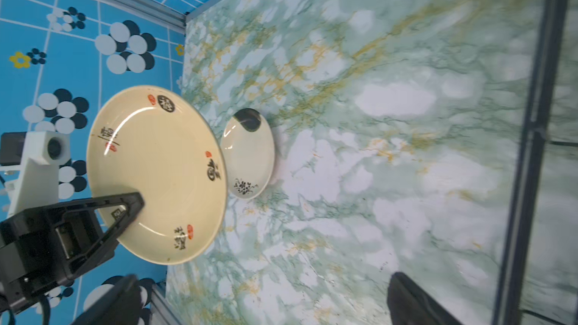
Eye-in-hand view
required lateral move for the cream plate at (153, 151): Left
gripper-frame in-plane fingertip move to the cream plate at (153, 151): 101 millimetres left; 26 millimetres down
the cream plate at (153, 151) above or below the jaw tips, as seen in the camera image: Above
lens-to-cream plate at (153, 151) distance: 243 millimetres
